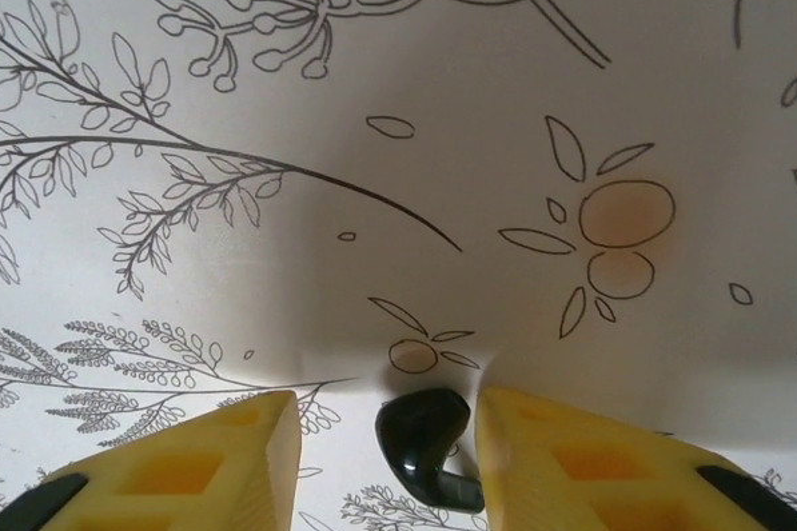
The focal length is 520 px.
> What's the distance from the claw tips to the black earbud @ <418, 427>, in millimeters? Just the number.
6
